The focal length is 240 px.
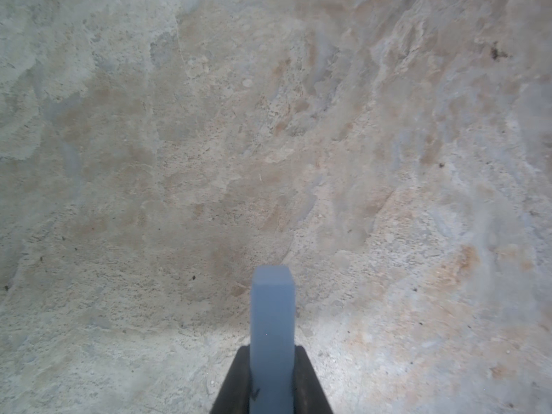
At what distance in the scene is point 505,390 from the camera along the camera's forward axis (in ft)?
0.443

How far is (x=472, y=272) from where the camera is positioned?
140 mm

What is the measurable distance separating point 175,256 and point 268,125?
0.091m

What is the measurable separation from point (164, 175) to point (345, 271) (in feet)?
0.390

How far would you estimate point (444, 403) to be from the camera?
13.3 centimetres

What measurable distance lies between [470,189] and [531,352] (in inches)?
3.70

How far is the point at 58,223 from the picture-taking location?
5.35 inches

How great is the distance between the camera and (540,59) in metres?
0.151

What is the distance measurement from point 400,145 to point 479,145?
0.047 meters

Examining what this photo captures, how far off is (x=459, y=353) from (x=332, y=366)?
74 mm

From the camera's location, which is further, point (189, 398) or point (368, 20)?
point (368, 20)

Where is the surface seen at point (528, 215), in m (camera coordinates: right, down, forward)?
(0.147, 0.005, 0.143)

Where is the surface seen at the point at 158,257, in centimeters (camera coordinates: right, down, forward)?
(-6.9, 2.8, 13.6)

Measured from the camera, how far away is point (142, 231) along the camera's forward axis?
0.137 m

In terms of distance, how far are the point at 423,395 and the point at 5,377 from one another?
0.800ft

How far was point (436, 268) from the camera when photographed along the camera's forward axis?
0.140 metres

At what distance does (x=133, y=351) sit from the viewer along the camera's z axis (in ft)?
0.430

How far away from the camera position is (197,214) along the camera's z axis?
13.8 centimetres

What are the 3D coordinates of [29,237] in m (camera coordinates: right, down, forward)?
(-0.146, 0.017, 0.135)
